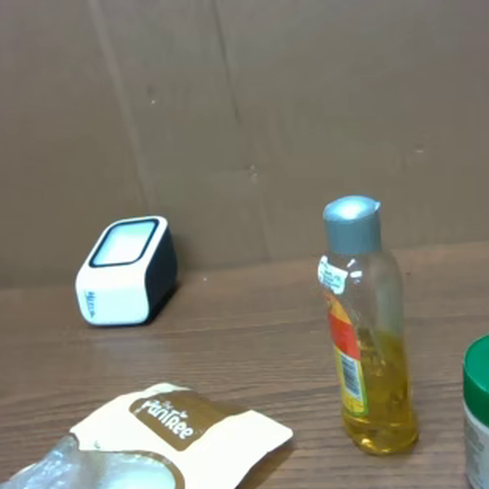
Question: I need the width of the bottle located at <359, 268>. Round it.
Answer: 4 centimeters

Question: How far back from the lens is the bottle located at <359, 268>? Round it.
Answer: 29 centimeters

